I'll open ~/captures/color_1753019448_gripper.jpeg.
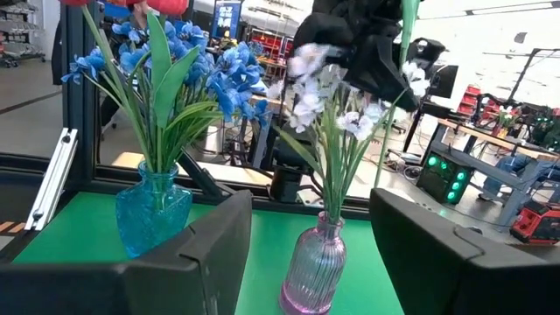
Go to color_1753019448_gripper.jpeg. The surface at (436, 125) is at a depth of 367 centimeters.
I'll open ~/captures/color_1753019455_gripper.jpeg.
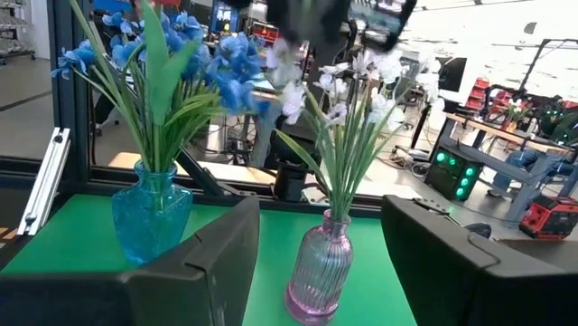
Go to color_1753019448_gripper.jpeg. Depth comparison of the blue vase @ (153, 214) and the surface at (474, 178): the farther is the surface at (474, 178).
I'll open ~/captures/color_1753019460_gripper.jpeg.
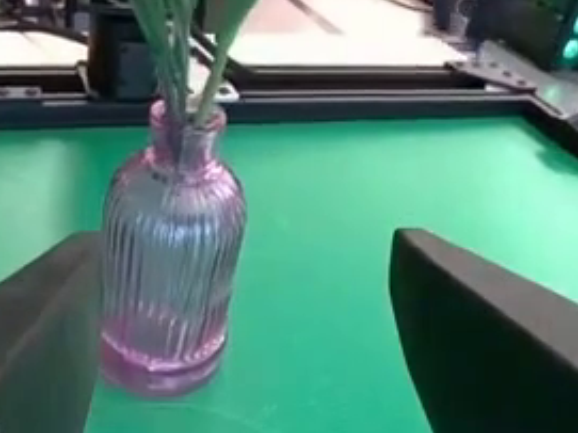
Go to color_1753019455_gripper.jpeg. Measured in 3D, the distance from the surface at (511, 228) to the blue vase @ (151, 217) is 338 centimeters.
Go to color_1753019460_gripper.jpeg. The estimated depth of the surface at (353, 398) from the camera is 34 centimeters.
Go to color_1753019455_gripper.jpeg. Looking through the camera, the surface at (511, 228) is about 276 centimeters away.
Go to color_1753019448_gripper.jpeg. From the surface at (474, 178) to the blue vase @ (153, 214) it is 398 centimeters.
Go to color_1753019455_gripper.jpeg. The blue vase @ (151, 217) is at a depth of 32 centimeters.
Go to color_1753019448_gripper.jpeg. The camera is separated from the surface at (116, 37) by 32 centimeters.
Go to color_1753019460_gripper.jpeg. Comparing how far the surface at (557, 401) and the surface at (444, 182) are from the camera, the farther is the surface at (444, 182).
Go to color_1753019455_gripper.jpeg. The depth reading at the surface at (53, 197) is 40 centimeters.
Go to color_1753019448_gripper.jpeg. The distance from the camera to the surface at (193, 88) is 29 centimeters.
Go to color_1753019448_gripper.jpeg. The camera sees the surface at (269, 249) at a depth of 44 centimeters.
